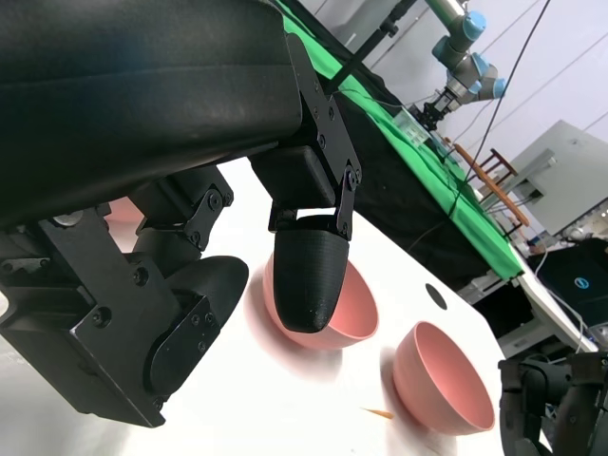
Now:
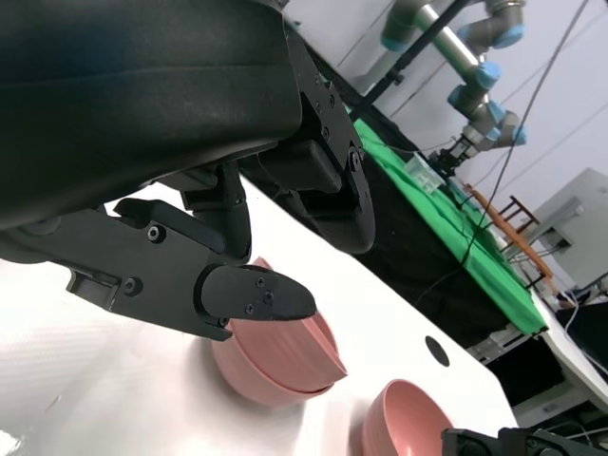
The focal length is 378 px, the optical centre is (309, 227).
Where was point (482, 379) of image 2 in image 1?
[474, 320]
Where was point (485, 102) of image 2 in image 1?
[470, 54]
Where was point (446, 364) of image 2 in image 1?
[445, 307]
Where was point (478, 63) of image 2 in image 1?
[464, 12]
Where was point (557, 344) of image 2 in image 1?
[531, 287]
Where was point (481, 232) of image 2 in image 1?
[463, 185]
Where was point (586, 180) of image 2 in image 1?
[558, 132]
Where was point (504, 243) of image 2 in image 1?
[481, 195]
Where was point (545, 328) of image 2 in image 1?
[522, 272]
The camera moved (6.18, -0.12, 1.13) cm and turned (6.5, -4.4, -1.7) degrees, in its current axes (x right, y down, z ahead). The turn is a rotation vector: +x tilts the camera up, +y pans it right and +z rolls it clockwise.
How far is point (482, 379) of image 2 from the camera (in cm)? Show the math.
In image 1: (474, 320)
Lens distortion: small
Corrected for the turn = (474, 320) rotated by (-6.5, 4.4, 1.7) degrees = (513, 377)
Disparity in x = 513 - 482 = 31 px
Pixels from centre = 513 - 309 = 204 px
Depth = (focal length · move right - pixels from centre · move ahead) / disparity = (378 · 6.18 - 204 · 1.13) / 31 = (2336.04 - 230.52) / 31 = 2105.52 / 31 = 67.9 cm
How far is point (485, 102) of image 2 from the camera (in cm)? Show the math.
In image 1: (470, 54)
Lens distortion: small
Corrected for the turn = (470, 54) rotated by (-6.5, 4.4, 1.7) degrees = (502, 103)
Disparity in x = 502 - 485 = 17 px
Pixels from centre = 502 - 309 = 193 px
Depth = (focal length · move right - pixels from centre · move ahead) / disparity = (378 · 6.18 - 193 · 1.13) / 17 = (2336.04 - 218.09) / 17 = 2117.95 / 17 = 124.6 cm
